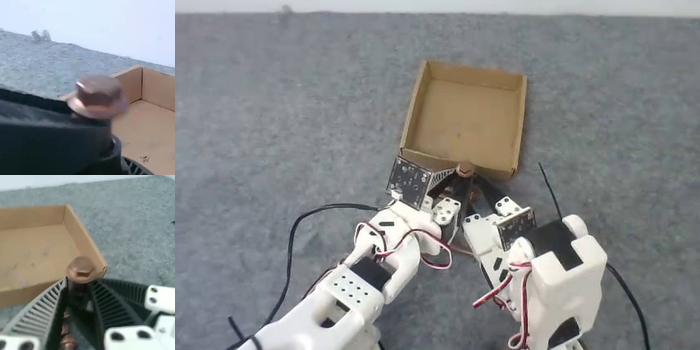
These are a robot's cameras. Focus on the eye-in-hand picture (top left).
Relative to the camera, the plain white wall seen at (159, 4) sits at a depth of 40.0 cm.
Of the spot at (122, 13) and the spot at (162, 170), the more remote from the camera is the spot at (122, 13).
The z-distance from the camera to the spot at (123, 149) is 23.8 cm.
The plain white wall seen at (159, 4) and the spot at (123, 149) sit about 24.8 cm from each other.
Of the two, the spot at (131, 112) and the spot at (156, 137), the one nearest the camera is the spot at (156, 137).
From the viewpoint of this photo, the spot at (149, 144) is 24.4 cm away.
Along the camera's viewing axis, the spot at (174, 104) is 28.8 cm out.
